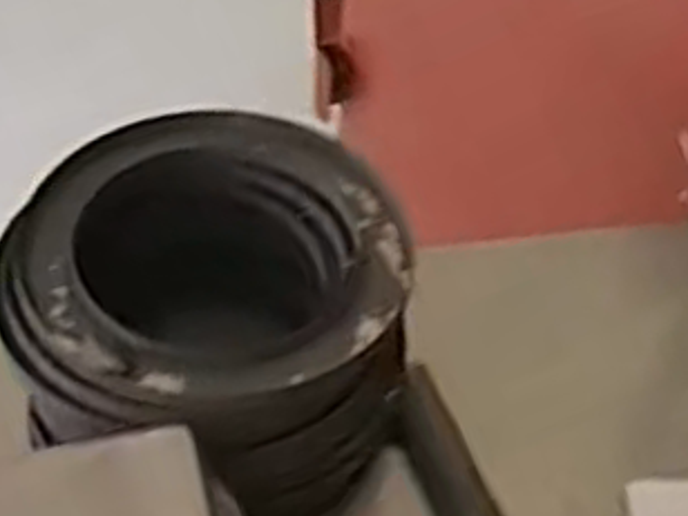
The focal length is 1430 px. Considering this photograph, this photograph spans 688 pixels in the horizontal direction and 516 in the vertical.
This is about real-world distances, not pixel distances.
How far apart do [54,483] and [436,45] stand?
79.3 centimetres

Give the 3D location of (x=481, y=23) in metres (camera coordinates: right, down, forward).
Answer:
(0.119, -0.202, 1.240)

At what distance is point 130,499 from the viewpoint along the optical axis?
58.9 cm

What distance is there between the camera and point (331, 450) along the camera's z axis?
693mm

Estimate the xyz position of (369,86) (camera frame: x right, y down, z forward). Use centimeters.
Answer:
(2.5, -16.7, 140.1)

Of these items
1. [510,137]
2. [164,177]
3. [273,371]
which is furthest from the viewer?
[510,137]

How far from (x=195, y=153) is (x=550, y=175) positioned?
655mm

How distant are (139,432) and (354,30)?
2.684 ft

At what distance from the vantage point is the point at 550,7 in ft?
3.777

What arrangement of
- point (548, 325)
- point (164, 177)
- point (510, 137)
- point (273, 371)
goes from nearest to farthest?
1. point (273, 371)
2. point (164, 177)
3. point (548, 325)
4. point (510, 137)

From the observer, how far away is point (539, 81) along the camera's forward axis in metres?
1.242

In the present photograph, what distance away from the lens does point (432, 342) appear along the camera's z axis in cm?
80.8

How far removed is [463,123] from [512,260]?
504mm

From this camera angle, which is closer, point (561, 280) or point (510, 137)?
point (561, 280)

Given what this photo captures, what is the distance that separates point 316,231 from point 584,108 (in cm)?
53.8

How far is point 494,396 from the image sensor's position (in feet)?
2.625

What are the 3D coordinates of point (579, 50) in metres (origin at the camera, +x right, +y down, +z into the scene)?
(0.190, -0.167, 1.158)

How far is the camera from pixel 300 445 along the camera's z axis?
674 mm

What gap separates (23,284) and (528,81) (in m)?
0.680

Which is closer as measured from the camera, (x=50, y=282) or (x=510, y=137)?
(x=50, y=282)

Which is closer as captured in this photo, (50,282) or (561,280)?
(50,282)

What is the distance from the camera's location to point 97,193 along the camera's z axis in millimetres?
702

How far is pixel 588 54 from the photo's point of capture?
1.150 m
